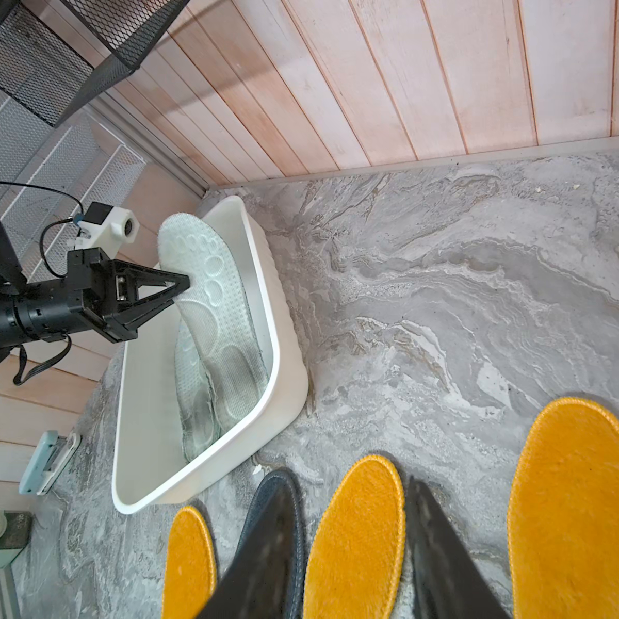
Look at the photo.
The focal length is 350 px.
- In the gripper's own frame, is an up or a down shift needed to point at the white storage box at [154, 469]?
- Down
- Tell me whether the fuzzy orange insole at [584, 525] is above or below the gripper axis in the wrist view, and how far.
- Down by 119 mm
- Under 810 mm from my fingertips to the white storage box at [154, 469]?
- Yes
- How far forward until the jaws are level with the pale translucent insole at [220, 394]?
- 263 mm
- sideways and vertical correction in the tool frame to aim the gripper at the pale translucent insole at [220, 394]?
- Left by 162 mm and down by 186 mm
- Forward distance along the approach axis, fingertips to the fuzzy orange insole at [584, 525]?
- 72 mm
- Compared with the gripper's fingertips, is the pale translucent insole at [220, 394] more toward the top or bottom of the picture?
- Top
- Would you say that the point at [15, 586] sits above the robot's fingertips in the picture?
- No
